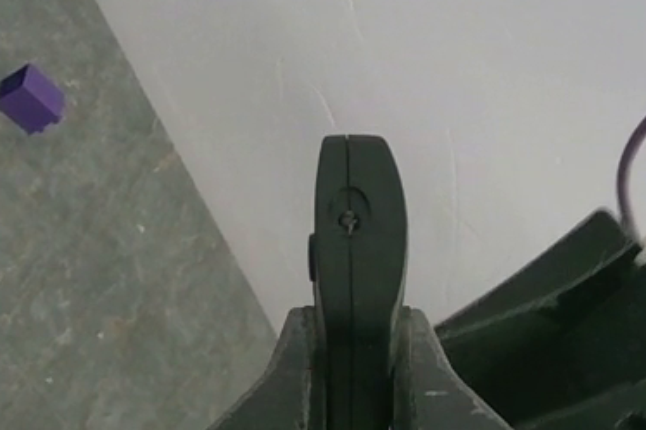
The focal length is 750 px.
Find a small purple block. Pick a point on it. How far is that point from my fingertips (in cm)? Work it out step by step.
Where the fingertips would meet: pixel (363, 322), depth ≈ 14.9 cm
Small purple block: pixel (28, 97), depth ≈ 57.6 cm
Ahead = object depth - fingertip depth = 57.6 - 14.9 = 42.7 cm
Right of the fingertips ≈ -26.5 cm
Down from the fingertips ≈ -12.0 cm
Total distance = sqrt(ahead^2 + right^2 + down^2) = sqrt(42.7^2 + (-26.5)^2 + (-12.0)^2) = 51.7 cm
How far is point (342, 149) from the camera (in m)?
0.116
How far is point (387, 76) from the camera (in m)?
0.812
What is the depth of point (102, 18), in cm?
80.2
